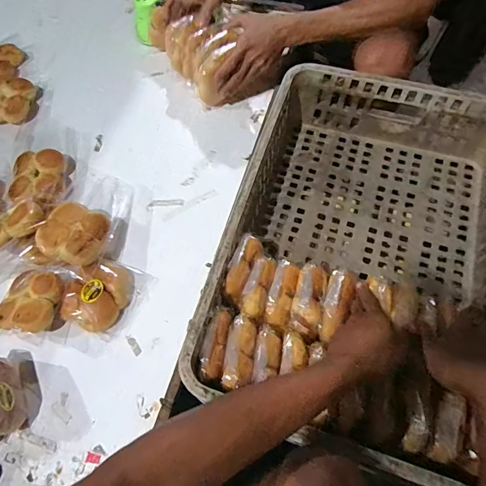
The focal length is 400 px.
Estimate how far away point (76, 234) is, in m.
0.647
